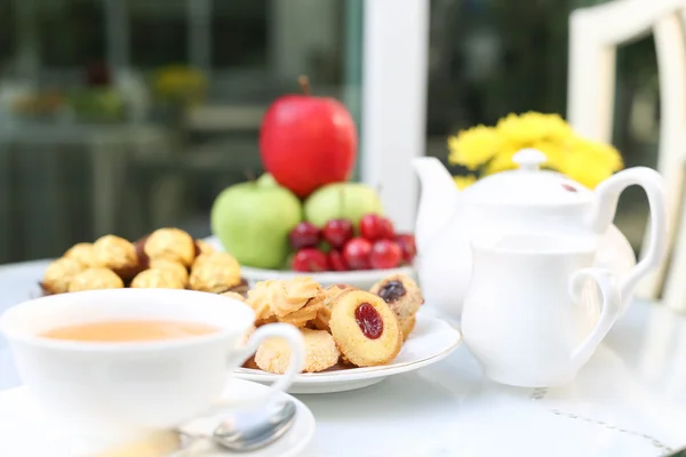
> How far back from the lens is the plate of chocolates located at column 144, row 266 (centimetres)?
The camera sees the plate of chocolates located at column 144, row 266 at a depth of 100.0 cm.
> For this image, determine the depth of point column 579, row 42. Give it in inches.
From the lens, point column 579, row 42 is about 52.6 in away.
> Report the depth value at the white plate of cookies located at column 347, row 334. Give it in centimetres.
The white plate of cookies located at column 347, row 334 has a depth from the camera of 82.5 cm.
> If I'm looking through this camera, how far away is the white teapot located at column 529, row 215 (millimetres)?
In camera coordinates, the white teapot located at column 529, row 215 has a depth of 891 mm.
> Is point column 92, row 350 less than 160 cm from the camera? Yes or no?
Yes.
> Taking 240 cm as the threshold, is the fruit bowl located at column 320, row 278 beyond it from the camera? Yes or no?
No.
